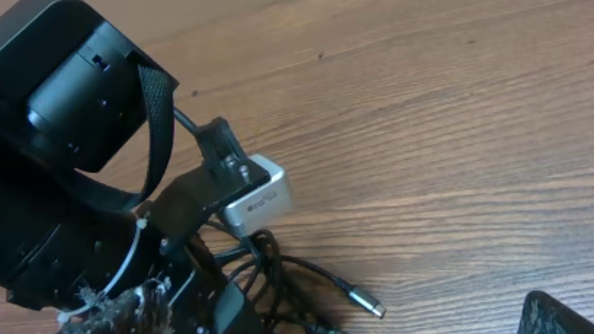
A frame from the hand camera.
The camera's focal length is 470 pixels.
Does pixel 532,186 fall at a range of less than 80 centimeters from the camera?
Yes.
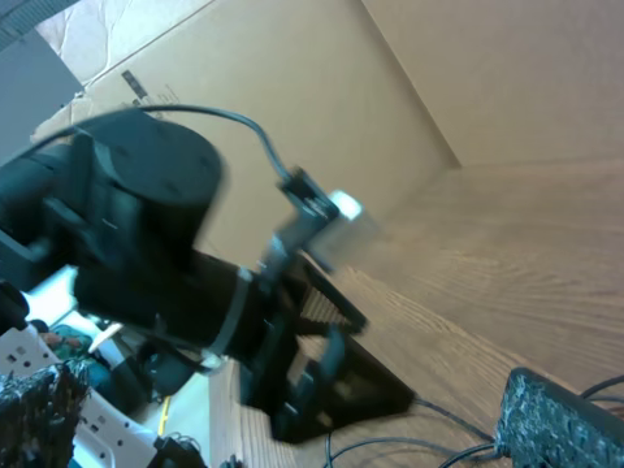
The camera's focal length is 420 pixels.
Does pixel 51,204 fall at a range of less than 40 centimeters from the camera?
Yes.
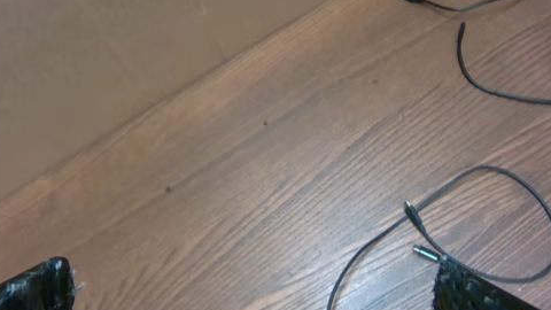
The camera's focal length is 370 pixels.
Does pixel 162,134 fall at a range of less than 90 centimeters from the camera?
Yes.
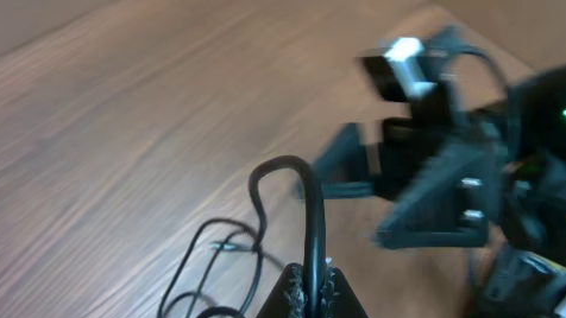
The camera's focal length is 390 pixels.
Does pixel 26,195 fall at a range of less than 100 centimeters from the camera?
Yes.
